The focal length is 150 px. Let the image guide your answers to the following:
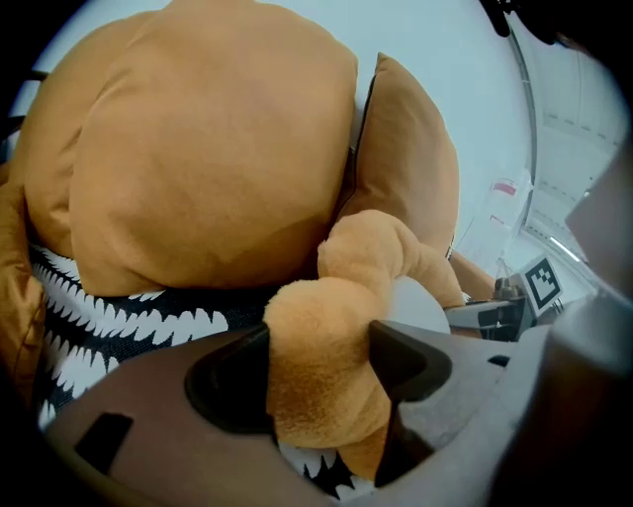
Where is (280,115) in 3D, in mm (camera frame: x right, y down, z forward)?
(-38, -132, 114)

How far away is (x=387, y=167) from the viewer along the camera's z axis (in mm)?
184

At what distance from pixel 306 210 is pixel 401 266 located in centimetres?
11.9

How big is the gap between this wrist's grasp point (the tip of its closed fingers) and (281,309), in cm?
3.8

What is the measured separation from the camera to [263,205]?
13.7 cm

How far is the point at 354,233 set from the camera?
12.6 centimetres

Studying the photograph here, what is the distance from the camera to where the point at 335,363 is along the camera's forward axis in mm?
96

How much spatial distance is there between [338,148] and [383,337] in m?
0.202

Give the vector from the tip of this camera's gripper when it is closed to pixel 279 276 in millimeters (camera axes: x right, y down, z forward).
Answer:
(-59, -20, 77)

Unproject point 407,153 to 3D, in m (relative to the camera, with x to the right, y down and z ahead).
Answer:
(0.136, -0.148, 0.186)

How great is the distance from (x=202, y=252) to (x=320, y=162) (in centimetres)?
15.5

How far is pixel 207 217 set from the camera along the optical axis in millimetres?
111

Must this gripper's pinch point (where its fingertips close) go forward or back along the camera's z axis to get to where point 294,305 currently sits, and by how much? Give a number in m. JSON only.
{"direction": "back", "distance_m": 0.022}

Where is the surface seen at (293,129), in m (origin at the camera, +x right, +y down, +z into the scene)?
(-0.026, -0.122, 0.126)

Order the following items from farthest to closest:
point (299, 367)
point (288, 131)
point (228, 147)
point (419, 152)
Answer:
1. point (419, 152)
2. point (288, 131)
3. point (228, 147)
4. point (299, 367)

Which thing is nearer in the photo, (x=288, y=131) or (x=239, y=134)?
(x=239, y=134)

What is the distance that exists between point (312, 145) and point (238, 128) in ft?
0.249

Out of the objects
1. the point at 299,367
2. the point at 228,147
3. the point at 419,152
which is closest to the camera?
the point at 299,367

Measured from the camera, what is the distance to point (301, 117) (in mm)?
126

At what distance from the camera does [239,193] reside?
12.0 centimetres

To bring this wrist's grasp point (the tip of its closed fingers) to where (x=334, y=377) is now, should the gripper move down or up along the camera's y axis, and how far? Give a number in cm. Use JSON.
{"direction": "down", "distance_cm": 3.4}

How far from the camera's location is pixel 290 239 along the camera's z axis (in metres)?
0.171

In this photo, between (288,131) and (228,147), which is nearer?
(228,147)

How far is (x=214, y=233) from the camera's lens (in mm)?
119

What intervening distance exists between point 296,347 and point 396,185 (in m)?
0.224
